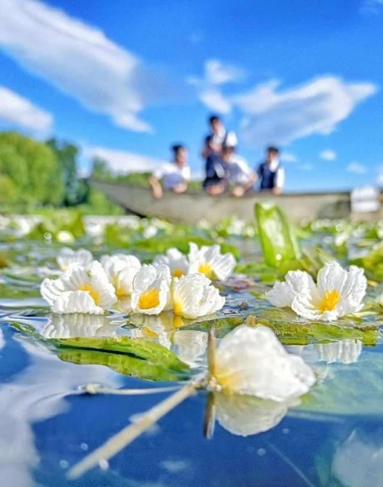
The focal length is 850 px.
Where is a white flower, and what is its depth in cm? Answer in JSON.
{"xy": [259, 365], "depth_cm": 30.9}
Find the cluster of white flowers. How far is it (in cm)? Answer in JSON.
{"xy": [139, 282], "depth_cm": 46.2}
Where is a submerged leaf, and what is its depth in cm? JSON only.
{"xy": [125, 349], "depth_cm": 37.5}
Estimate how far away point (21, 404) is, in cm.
31.7
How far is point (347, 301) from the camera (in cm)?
46.9
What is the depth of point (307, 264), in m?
0.654
